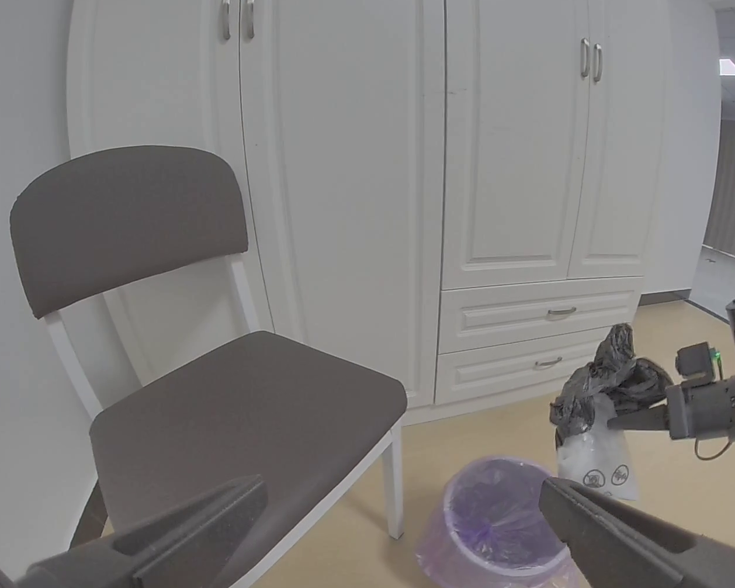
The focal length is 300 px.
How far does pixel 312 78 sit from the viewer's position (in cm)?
52.4

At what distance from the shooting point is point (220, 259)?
616mm

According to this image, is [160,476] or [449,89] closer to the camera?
[160,476]

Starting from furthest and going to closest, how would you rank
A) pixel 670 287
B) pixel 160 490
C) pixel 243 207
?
pixel 670 287 > pixel 243 207 > pixel 160 490

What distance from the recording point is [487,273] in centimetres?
72.4

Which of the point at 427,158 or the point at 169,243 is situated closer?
the point at 169,243

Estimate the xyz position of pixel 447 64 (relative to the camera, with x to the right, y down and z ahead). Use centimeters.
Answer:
(15.0, -48.1, 54.0)

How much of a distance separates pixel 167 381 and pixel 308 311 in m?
0.331

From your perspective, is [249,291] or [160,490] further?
[249,291]

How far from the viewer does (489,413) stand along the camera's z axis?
2.955ft

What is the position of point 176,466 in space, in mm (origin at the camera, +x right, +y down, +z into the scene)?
(-225, 188, 284)

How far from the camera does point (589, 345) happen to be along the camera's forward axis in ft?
2.880

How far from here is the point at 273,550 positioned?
0.246 m

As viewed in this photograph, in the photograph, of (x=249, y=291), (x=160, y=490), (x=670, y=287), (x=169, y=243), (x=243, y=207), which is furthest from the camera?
(x=670, y=287)

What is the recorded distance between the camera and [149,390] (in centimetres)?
42.3

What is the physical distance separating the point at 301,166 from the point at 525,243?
1.824ft

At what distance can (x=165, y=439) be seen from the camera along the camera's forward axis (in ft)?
1.064

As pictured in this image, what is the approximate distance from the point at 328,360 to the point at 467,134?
1.773ft

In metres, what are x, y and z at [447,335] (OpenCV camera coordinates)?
(0.209, 0.108, 0.772)

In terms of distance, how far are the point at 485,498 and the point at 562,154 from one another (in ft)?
2.622

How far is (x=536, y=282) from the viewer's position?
0.754 metres

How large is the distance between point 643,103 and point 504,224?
62.0 centimetres

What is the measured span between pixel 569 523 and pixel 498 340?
0.811 meters
